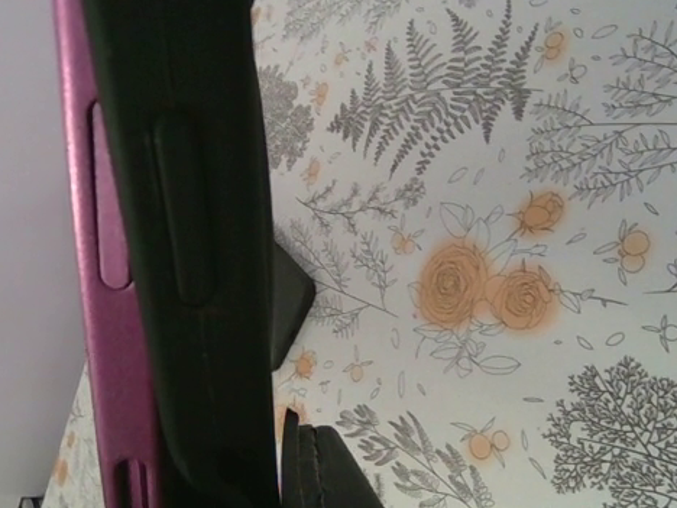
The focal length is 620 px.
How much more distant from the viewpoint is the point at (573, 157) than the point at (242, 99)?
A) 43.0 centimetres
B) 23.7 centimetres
B) 23.7 centimetres
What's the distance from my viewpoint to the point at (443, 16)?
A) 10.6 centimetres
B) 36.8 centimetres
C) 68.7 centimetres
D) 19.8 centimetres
B) 36.8 centimetres
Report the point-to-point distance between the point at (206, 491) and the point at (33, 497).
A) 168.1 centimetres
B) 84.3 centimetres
B) 84.3 centimetres
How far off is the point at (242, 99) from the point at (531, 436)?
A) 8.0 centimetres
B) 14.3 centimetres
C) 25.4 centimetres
C) 25.4 centimetres
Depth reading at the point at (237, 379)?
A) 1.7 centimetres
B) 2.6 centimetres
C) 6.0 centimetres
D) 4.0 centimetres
C) 6.0 centimetres
